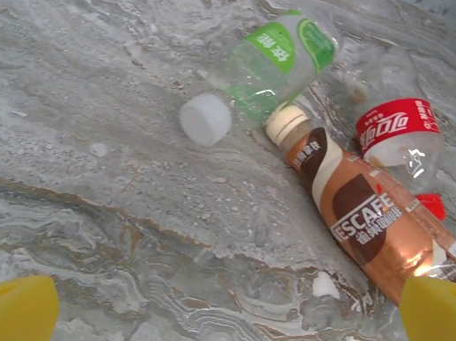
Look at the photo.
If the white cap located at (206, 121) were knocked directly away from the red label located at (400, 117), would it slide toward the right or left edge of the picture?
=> Left.
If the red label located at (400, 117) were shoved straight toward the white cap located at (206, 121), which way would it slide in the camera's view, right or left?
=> Left.
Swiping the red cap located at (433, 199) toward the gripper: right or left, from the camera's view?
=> Left.
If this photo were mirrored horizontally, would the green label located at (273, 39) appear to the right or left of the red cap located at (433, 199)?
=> Right.
